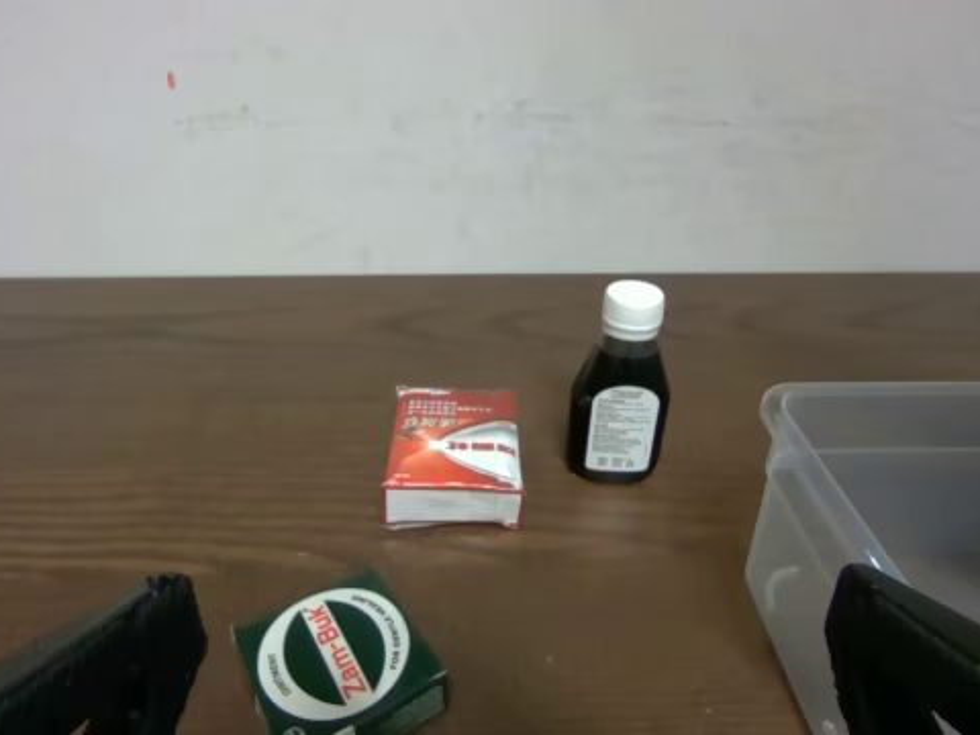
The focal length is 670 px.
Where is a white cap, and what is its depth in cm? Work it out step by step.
Location: (631, 299)
Opposite edges: (603, 310), (662, 310)
Span in the image = 662 − 603 = 59 px
Physical span ≈ 2.9 cm
Distance from the camera = focal length × physical span / span in the image = 670 × 2.9 / 59 = 32.9 cm
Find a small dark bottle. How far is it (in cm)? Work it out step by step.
Location: (619, 388)
Opposite edges: (610, 483), (633, 280)
Span in the image = √((633 − 610)² + (483 − 280)²) = 204 px
Physical span ≈ 11.4 cm
Distance from the camera = focal length × physical span / span in the image = 670 × 11.4 / 204 = 37.4 cm
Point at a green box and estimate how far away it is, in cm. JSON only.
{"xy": [346, 672], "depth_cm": 23.9}
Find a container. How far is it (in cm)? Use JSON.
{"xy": [905, 462], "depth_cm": 28.7}
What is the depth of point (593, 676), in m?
0.270
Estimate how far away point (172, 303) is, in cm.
54.5
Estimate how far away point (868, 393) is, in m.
0.264
